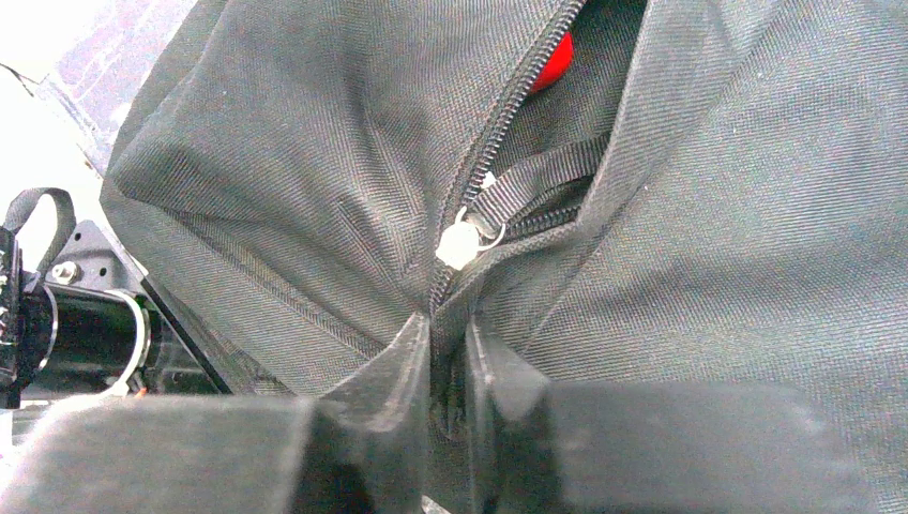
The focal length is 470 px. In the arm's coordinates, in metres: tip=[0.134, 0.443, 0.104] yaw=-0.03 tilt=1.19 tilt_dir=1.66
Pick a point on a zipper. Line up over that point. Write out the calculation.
Zipper: pixel (458, 232)
Spot straight below the gripper: (430, 316)
Gap right in the image ~ 0.015 m
Gap up in the image ~ 0.018 m
Image right, in the arm's axes = (cos(yaw), sin(yaw)) = (cos(-0.03), sin(-0.03)) = (1.000, -0.030)
Image up, in the arm's axes = (-sin(yaw), cos(yaw)) = (0.030, 1.000)
Move = gap right * image right + gap up * image up = 0.015 * (1.000, -0.030) + 0.018 * (0.030, 1.000) = (0.016, 0.018) m
New position = tip + move = (0.134, 0.443) + (0.016, 0.018) = (0.150, 0.461) m
Length of the move = sqrt(0.016**2 + 0.018**2) = 0.024 m
Already lined up (within 0.02 m)? 0.024 >= 0.02, so no
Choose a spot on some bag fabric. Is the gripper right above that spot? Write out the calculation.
Bag fabric: pixel (319, 115)
Spot straight below the gripper: (430, 316)
Gap right in the image ~ -0.034 m
Gap up in the image ~ 0.069 m
Image right, in the arm's axes = (cos(yaw), sin(yaw)) = (cos(-0.03), sin(-0.03)) = (1.000, -0.030)
Image up, in the arm's axes = (-sin(yaw), cos(yaw)) = (0.030, 1.000)
Move = gap right * image right + gap up * image up = -0.034 * (1.000, -0.030) + 0.069 * (0.030, 1.000) = (-0.032, 0.070) m
New position = tip + move = (0.134, 0.443) + (-0.032, 0.070) = (0.102, 0.513) m
Length of the move = sqrt((-0.032)**2 + 0.070**2) = 0.077 m
Lined up (within 0.02 m)? 0.077 >= 0.02, so no
